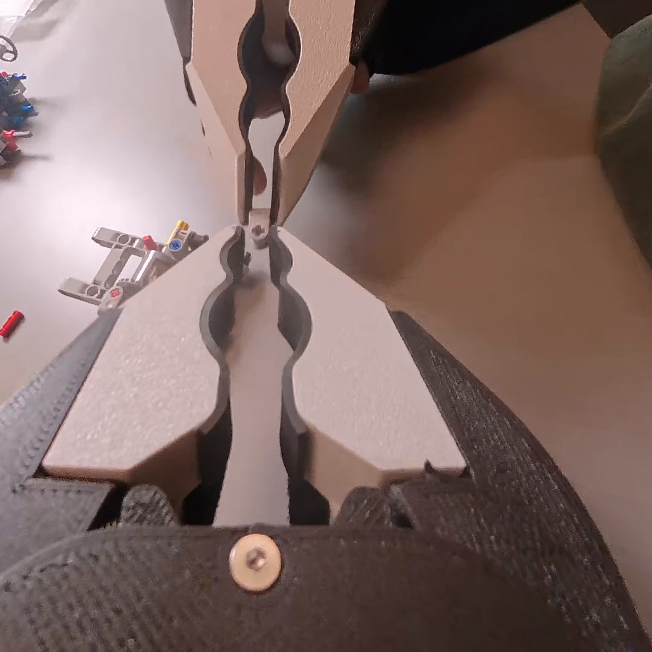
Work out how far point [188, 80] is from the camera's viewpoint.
14.6 centimeters
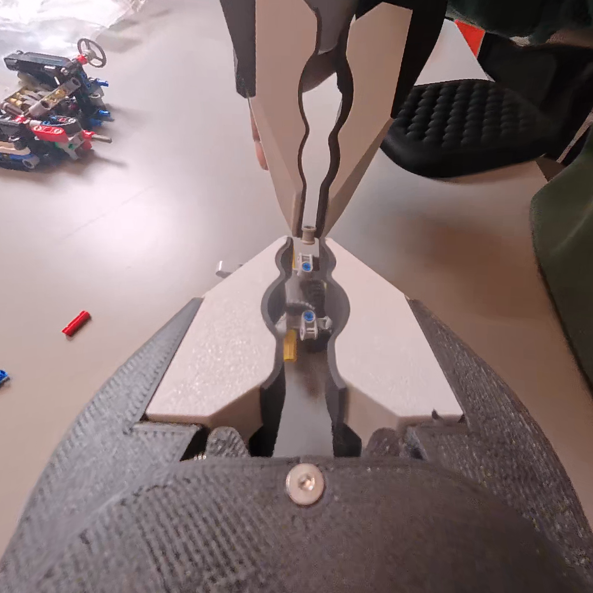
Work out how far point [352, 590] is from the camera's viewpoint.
4.3 centimeters
